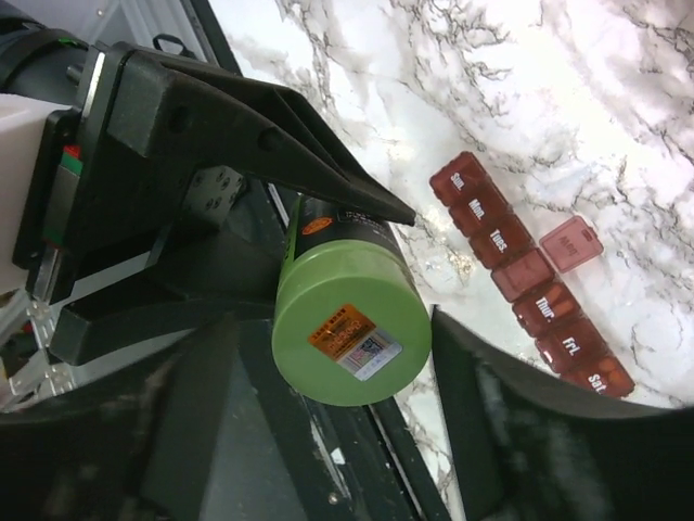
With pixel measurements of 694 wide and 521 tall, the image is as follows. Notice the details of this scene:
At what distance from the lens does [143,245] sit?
0.538 feet

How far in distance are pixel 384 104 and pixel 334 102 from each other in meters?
0.05

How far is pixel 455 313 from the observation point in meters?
0.35

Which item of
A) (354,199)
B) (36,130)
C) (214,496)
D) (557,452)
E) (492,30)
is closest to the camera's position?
(557,452)

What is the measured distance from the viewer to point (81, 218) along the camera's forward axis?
0.385 ft

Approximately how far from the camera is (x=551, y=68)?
0.31m

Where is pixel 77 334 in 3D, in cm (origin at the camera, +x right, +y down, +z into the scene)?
(-8.3, 2.2, 12.9)

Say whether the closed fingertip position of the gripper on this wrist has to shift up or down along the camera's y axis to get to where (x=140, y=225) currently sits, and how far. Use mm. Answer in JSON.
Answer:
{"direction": "up", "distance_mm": 32}

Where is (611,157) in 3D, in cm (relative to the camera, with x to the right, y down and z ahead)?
(18.0, -7.2, 29.0)

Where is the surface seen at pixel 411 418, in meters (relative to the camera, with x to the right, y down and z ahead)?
(0.055, 0.139, 0.379)

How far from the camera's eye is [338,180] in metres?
0.16

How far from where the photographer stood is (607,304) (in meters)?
0.29

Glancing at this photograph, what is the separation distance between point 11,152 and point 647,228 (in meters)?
0.33

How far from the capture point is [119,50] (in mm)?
100

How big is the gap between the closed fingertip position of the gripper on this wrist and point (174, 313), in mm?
58

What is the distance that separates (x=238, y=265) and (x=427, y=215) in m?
0.21

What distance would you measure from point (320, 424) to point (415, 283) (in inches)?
7.14

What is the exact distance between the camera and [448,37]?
0.34 metres

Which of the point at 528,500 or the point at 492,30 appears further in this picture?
the point at 492,30

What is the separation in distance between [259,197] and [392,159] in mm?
159

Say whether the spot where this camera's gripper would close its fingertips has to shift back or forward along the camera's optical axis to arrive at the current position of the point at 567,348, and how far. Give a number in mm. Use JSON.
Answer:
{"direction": "forward", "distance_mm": 139}

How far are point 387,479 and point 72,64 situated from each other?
392 mm

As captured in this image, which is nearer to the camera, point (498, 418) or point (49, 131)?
point (498, 418)

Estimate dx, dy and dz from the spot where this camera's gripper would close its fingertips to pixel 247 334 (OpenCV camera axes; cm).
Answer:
(-10.8, 6.1, 32.7)

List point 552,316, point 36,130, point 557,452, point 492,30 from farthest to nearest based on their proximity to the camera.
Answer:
point 492,30 > point 552,316 > point 36,130 > point 557,452

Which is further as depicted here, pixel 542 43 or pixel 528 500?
pixel 542 43

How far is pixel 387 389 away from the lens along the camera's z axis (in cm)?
13.5
